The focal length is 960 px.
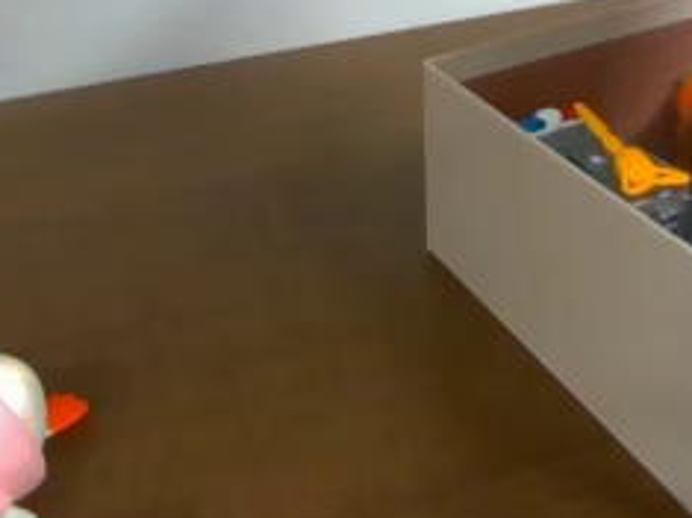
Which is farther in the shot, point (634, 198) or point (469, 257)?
point (469, 257)

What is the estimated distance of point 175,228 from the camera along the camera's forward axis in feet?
1.531

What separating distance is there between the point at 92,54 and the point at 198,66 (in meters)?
0.069

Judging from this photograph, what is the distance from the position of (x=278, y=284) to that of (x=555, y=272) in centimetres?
13.3

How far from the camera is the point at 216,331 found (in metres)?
0.399

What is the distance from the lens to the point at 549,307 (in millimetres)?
352

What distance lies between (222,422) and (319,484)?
0.048 meters

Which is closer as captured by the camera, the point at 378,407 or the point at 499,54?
the point at 378,407

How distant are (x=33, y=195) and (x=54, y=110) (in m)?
0.104

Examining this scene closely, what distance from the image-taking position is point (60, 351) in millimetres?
394

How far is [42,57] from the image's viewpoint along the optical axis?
0.594 m

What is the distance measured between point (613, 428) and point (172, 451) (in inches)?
6.06

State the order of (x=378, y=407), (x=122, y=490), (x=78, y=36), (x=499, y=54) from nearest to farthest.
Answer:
(x=122, y=490) < (x=378, y=407) < (x=499, y=54) < (x=78, y=36)

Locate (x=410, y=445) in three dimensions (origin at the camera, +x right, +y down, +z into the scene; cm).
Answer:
(2.2, 6.4, 34.2)

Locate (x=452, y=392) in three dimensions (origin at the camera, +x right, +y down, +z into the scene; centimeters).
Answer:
(3.8, 4.9, 36.1)

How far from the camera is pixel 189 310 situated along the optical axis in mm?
411

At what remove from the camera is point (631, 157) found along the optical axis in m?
0.369

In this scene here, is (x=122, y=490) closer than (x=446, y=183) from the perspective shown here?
Yes

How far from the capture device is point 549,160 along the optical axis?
31.3 cm

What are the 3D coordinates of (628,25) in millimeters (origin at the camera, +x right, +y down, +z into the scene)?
(121, -101, 408)

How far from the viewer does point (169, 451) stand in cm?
34.6

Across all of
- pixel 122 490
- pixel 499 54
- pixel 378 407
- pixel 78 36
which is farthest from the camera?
pixel 78 36

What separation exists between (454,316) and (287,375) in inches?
2.93
